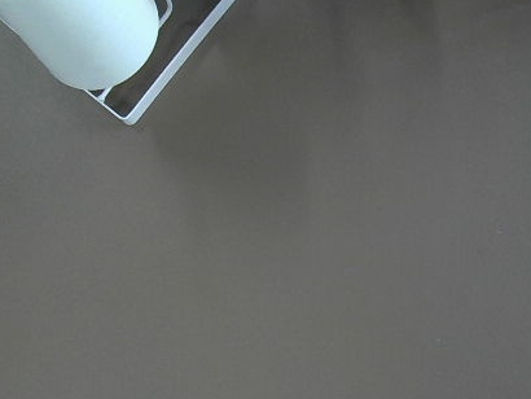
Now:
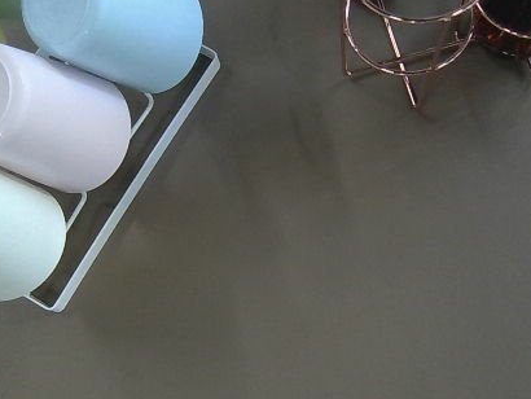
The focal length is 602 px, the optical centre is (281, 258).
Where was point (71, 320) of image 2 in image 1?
[142, 135]
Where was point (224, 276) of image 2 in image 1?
[300, 114]
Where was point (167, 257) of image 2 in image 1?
[245, 86]
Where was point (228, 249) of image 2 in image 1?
[308, 87]
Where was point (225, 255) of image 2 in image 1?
[305, 93]
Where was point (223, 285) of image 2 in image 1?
[298, 123]
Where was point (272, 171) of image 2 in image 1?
[366, 12]
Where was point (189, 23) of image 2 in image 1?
out of view
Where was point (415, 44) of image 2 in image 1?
out of view
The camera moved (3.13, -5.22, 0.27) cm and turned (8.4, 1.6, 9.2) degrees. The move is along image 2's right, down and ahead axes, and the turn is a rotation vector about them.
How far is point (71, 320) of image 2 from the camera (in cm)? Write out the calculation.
Match in image 1: (142, 135)
Lens distortion: small
Without the rotation = (142, 135) rotated by (-8.4, -1.6, -9.2) degrees = (116, 249)
Parallax in y = 249 − 320 = -71 px
Pixels from centre = 249 − 258 = -9 px
Depth = (focal length × move down − pixels from centre × move ahead) ÷ parallax = (602 × (-5.22) − (-9) × 0.27) ÷ (-71) = (-3142.44 − (-2.43)) ÷ (-71) = -3140.01 ÷ (-71) = 44.2 cm
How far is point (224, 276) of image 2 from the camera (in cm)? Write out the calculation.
Match in image 1: (300, 114)
Lens distortion: small
Without the rotation = (300, 114) rotated by (-8.4, -1.6, -9.2) degrees = (267, 205)
Parallax in y = 205 − 276 = -71 px
Pixels from centre = 205 − 258 = -53 px
Depth = (focal length × move down − pixels from centre × move ahead) ÷ parallax = (602 × (-5.22) − (-53) × 0.27) ÷ (-71) = (-3142.44 − (-14.31)) ÷ (-71) = -3128.13 ÷ (-71) = 44.1 cm
